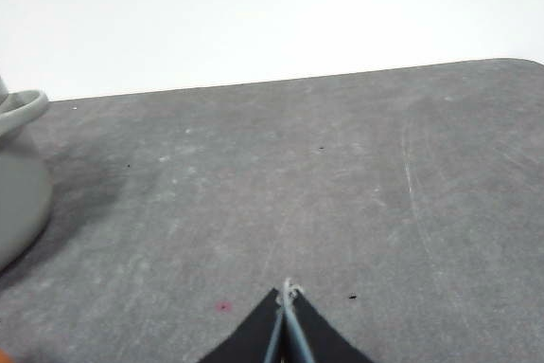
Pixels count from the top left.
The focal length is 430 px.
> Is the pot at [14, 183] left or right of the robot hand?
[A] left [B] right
A
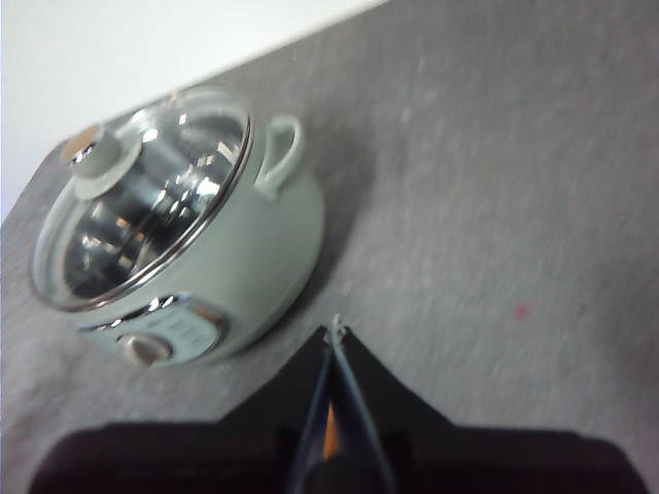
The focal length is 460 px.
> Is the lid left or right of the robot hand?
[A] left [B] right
A
